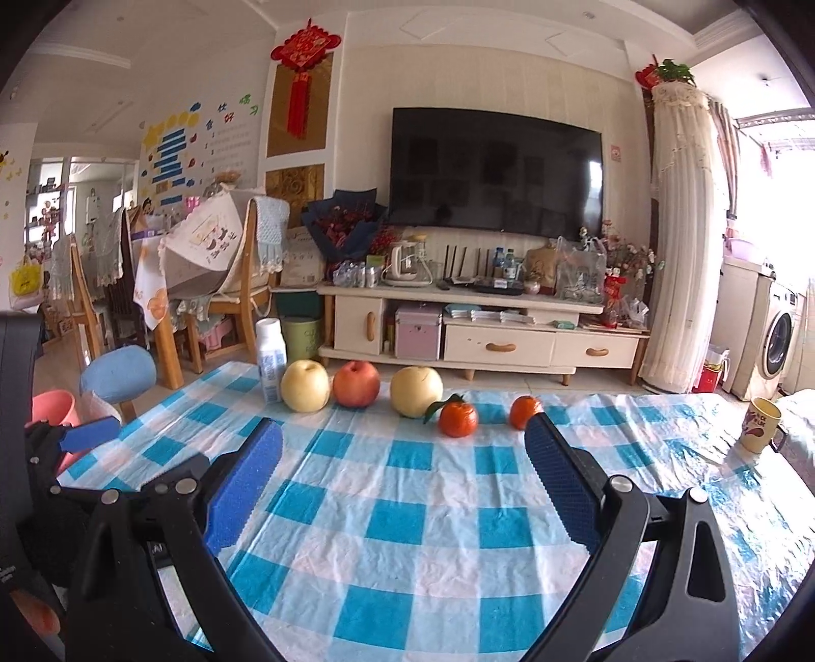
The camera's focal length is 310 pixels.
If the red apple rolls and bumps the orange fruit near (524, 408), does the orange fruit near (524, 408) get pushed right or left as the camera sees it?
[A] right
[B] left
A

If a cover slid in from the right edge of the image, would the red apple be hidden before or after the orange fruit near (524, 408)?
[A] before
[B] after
B

